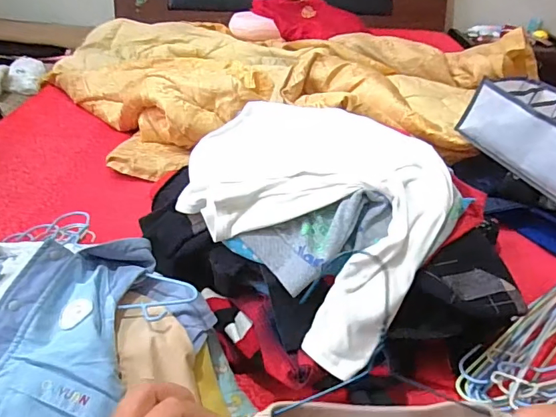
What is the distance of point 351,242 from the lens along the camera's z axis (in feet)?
1.83

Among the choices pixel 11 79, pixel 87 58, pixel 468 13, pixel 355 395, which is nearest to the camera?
pixel 355 395

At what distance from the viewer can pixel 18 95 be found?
1719 millimetres

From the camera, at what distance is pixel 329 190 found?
574 millimetres

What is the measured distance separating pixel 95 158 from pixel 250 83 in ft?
1.36

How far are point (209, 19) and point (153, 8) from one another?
34.4 cm

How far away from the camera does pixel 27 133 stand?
120.7cm

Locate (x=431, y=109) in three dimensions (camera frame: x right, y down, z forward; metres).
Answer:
(0.442, -0.284, 1.313)

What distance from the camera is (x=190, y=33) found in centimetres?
182.4

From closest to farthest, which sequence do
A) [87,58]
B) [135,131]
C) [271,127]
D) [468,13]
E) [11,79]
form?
[271,127] < [135,131] < [87,58] < [11,79] < [468,13]

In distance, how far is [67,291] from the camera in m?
0.50

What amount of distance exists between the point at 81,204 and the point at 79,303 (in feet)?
1.73

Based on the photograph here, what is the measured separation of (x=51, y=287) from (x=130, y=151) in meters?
0.60

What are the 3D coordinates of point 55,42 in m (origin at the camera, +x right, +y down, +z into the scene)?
(-1.040, -0.775, 2.162)

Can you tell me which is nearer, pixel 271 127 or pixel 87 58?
pixel 271 127

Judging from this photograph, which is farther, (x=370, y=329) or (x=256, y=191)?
(x=256, y=191)

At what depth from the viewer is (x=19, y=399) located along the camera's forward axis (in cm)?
41.2

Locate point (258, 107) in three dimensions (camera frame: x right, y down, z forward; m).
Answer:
(-0.031, -0.158, 0.724)

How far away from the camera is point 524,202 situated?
32.94 inches

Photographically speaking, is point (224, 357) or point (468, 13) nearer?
point (224, 357)

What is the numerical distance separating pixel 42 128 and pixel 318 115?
87.0 cm

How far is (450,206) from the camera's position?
0.56m

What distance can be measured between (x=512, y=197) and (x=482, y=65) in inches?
29.65
